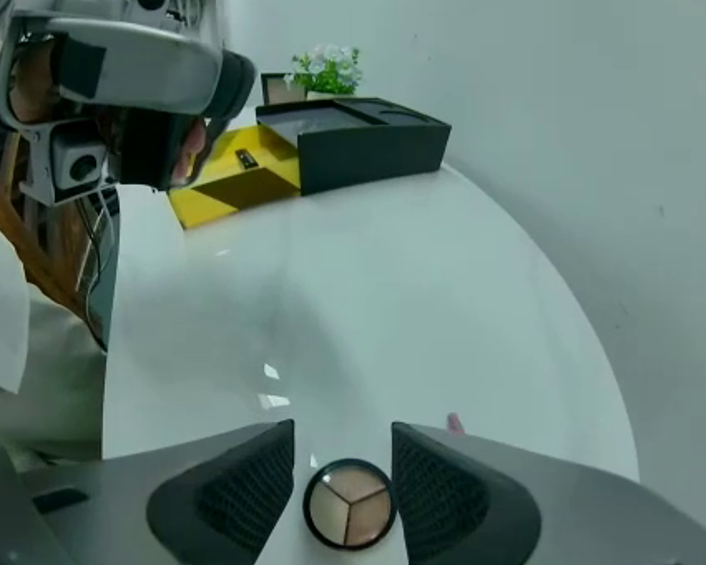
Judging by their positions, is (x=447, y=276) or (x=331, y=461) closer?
(x=331, y=461)

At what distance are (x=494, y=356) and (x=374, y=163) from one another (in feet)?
0.929

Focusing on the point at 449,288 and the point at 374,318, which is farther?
the point at 449,288

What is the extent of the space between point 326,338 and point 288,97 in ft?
2.228

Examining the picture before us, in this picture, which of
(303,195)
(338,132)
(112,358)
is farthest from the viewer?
(303,195)

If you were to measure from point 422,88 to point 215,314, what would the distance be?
54.9 cm

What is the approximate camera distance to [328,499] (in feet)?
0.359

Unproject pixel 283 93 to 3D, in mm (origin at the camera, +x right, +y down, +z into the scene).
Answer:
(-179, -504, 575)

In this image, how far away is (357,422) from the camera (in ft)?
0.482

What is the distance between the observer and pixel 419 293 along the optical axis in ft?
0.737

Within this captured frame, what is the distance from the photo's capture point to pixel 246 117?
1.958 ft

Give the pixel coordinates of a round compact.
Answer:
(349, 504)

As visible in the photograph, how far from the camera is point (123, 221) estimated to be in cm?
26.8

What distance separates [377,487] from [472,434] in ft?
0.250

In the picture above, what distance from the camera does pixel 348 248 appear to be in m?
0.255

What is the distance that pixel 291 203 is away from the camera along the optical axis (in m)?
0.303

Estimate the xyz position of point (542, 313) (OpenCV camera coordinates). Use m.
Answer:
(0.194, 0.028, 0.223)

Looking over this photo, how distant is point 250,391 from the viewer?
153mm
